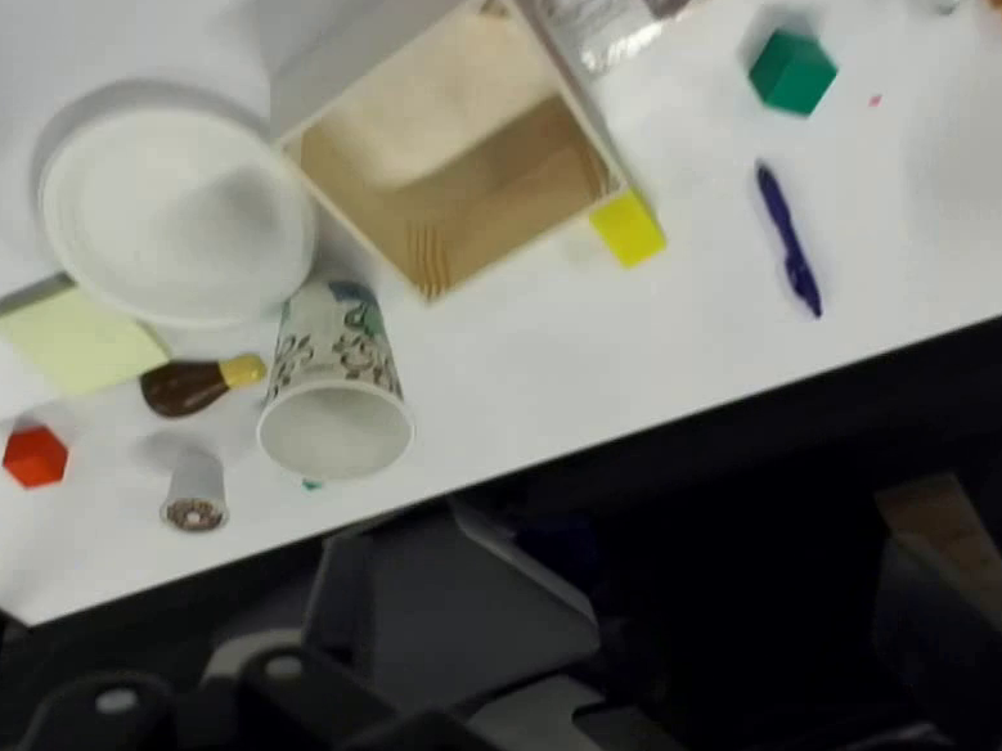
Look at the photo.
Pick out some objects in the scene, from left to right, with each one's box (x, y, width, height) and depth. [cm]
1. red hexagonal block: [3, 427, 65, 62], 64.3 cm
2. white plate: [36, 87, 279, 241], 53.0 cm
3. brown light bulb: [140, 354, 126, 64], 62.0 cm
4. coffee pod: [161, 449, 67, 83], 66.1 cm
5. yellow sticky note pad: [589, 189, 77, 78], 54.9 cm
6. green hexagonal block: [750, 30, 87, 86], 48.0 cm
7. blue pen: [756, 161, 67, 157], 62.0 cm

